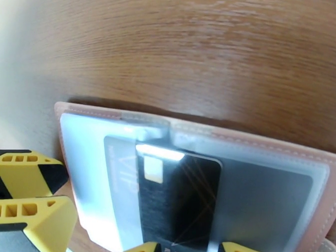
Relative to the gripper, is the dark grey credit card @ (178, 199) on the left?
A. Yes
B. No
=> A. Yes
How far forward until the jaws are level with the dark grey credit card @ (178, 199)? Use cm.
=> 0.9 cm
